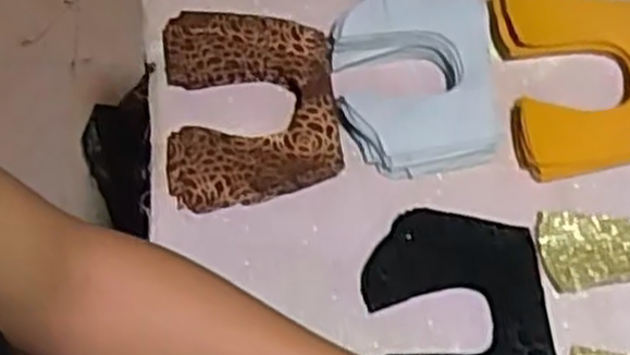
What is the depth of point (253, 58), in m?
0.659
